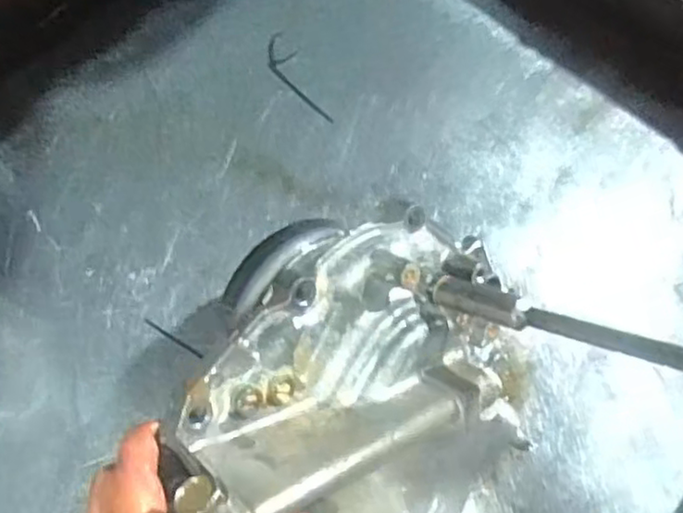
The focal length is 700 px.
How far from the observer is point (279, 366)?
1.144 feet

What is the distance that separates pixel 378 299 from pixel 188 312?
0.206 metres

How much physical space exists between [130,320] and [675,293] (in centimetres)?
41.9

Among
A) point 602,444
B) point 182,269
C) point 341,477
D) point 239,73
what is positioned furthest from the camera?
point 239,73

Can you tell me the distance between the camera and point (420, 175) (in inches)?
22.68

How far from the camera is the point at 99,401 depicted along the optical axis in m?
0.515

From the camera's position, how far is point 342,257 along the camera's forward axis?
0.371m

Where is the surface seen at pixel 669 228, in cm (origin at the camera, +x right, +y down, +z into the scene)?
(26.7, -2.3, 56.9)

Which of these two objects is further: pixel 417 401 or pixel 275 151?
pixel 275 151

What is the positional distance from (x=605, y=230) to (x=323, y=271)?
1.002 feet

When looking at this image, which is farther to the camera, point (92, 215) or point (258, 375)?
point (92, 215)

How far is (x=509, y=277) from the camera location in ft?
1.786

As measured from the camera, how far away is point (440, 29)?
2.090 feet

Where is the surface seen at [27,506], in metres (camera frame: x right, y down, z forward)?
(-0.219, 0.175, 0.488)

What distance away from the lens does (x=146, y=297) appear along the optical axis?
0.535 m

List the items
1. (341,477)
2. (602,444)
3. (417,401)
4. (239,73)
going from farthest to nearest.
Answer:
(239,73)
(602,444)
(417,401)
(341,477)

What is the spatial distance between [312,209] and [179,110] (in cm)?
15.1

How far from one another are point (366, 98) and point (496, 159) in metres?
0.125

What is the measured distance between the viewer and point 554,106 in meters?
0.605

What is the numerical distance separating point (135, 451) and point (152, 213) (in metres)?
0.283

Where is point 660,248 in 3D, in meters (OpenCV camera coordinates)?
(0.256, -0.006, 0.561)

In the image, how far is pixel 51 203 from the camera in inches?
22.21

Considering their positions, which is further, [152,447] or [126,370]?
[126,370]
